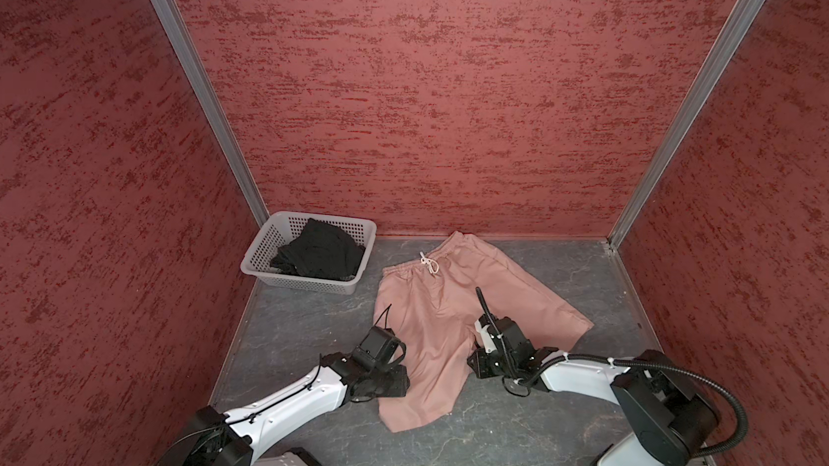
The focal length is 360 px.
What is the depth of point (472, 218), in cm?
119.9
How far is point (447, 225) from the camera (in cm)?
123.4
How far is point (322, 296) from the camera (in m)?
1.077
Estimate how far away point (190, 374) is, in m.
0.849
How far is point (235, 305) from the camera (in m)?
1.051
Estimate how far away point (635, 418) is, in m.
0.485
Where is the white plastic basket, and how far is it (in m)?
(259, 258), 1.081 m
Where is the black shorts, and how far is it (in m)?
(310, 253), 1.080 m
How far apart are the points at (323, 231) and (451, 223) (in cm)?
42.2
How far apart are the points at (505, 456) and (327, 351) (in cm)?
51.2
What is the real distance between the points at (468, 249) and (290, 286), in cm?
56.9
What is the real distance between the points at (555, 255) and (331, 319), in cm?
74.7
